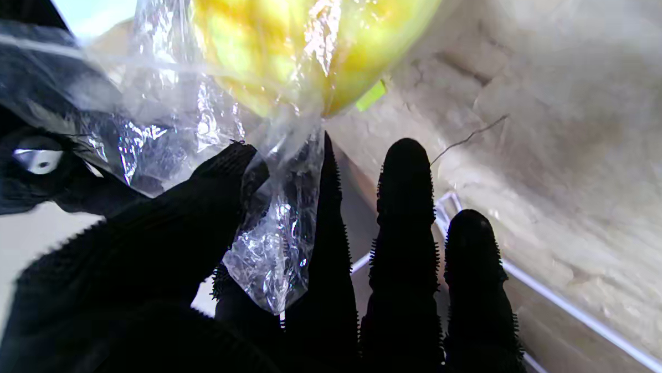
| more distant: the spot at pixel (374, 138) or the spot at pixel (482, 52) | The spot at pixel (374, 138) |
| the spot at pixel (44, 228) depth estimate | 26 inches |
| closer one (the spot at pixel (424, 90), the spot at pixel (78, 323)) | The spot at pixel (78, 323) |
